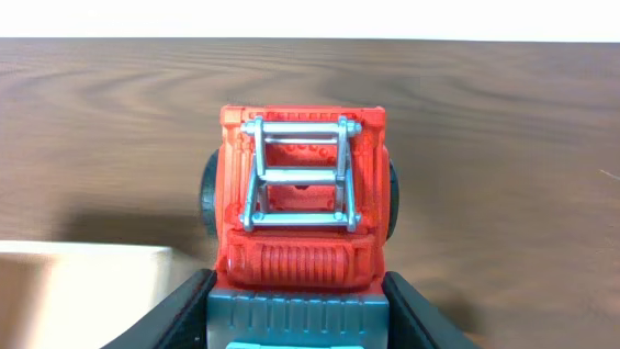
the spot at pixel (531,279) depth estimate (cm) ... 38.2
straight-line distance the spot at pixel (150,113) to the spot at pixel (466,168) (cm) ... 41.1
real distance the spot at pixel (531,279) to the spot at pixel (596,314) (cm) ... 6.4
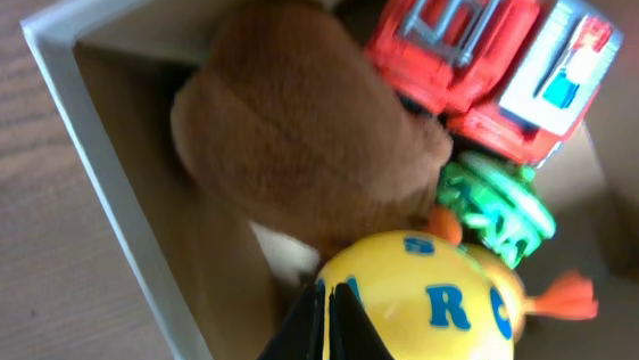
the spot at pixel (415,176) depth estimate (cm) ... 12.5
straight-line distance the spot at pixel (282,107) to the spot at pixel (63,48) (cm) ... 5.9
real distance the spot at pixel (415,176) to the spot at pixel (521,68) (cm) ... 4.8
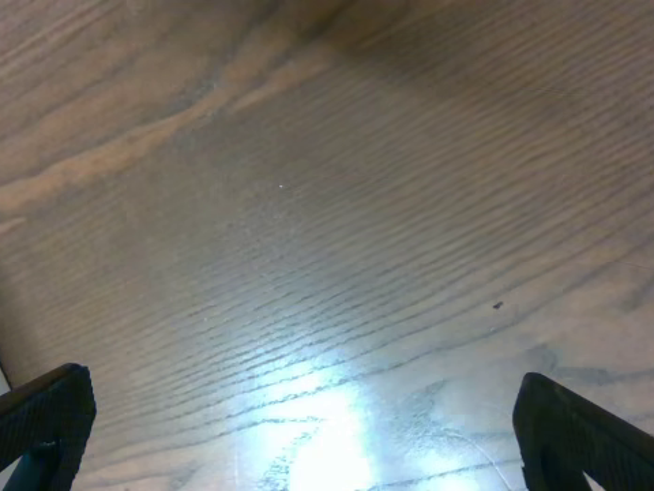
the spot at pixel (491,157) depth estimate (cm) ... 23.0
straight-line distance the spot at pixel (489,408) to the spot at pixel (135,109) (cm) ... 25.6
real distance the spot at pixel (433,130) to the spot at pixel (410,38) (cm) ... 4.7
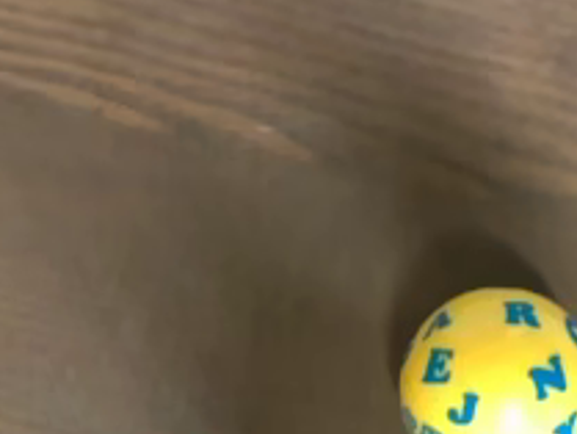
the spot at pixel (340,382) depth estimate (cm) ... 32.7
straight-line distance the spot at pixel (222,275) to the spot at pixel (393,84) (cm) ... 10.9
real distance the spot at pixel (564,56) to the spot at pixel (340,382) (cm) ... 17.5
